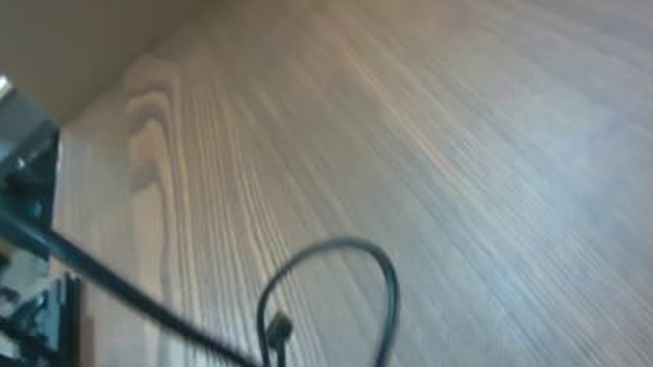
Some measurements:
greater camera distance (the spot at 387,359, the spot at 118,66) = spot at 118,66
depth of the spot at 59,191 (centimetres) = 70.8
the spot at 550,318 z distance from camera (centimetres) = 27.3
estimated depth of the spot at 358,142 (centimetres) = 43.0
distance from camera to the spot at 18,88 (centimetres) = 78.7
